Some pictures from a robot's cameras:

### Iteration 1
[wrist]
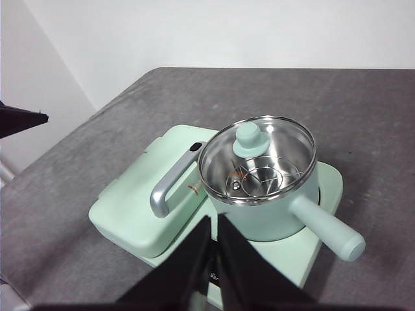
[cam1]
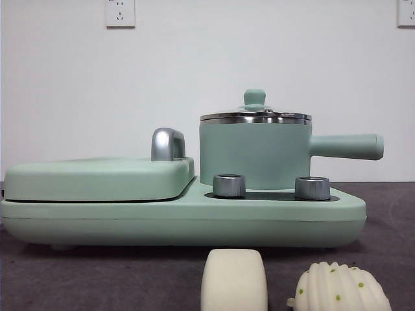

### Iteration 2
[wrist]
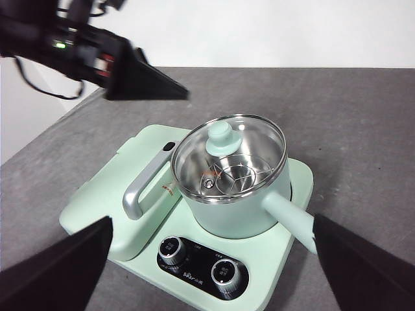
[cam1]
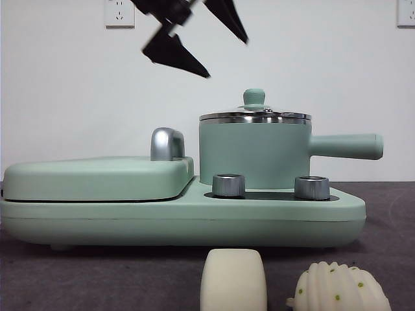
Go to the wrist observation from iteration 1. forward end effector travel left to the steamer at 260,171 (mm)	250
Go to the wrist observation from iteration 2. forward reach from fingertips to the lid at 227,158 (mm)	258
